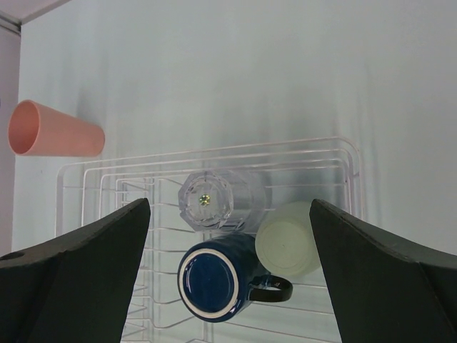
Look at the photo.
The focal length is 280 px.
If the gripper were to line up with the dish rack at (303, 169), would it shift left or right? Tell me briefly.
Easy: right.
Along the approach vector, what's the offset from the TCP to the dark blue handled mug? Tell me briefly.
1.6 centimetres.
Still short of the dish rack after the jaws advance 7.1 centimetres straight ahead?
Yes
